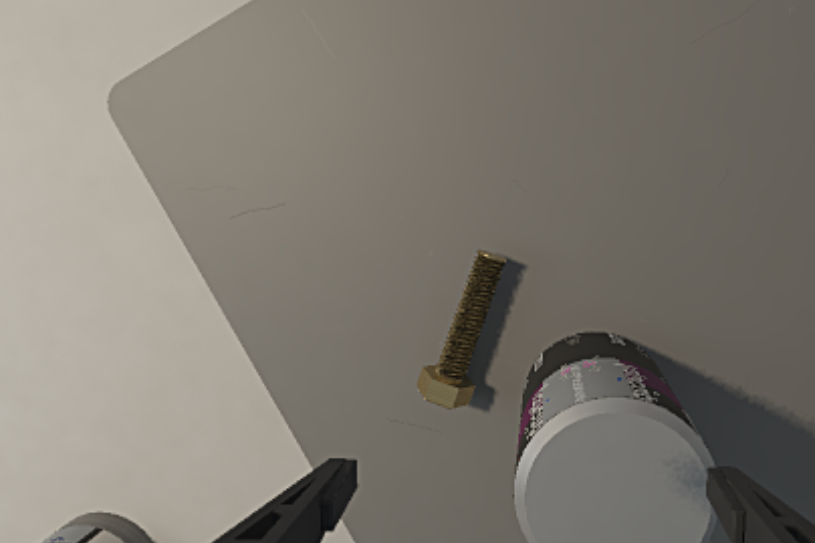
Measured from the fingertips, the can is 4.5 inches away.
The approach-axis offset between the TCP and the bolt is 7.6 inches.
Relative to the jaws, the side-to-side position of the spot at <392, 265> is 2.8 inches left.
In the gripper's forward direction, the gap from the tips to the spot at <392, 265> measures 8.4 inches.
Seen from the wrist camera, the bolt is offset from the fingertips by 1.3 inches left.
